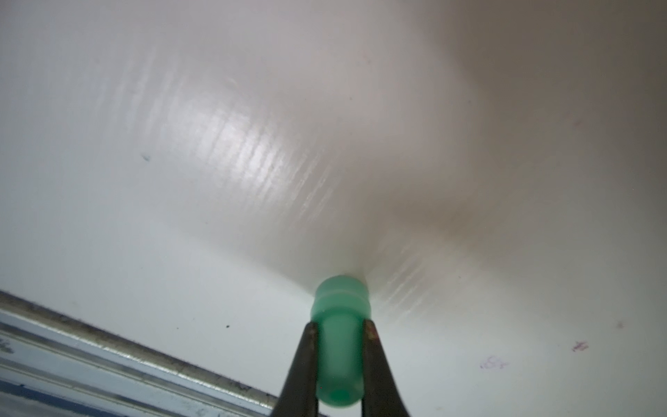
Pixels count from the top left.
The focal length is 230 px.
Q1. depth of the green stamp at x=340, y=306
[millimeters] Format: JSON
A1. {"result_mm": 89}

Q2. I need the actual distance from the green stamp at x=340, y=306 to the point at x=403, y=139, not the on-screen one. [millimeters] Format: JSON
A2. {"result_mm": 61}

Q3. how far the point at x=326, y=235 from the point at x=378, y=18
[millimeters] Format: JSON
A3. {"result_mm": 68}

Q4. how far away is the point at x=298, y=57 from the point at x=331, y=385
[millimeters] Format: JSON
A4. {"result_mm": 90}

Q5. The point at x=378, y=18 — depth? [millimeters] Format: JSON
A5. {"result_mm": 64}

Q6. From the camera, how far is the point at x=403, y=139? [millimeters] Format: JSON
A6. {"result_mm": 79}

